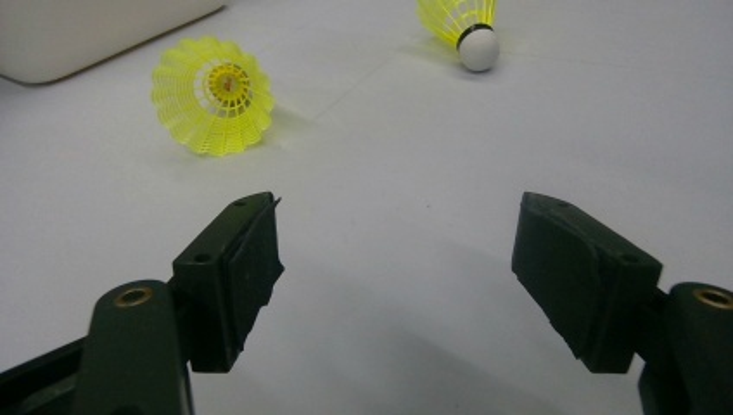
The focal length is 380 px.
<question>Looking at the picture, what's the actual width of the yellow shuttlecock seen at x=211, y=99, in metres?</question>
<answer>0.062 meters</answer>
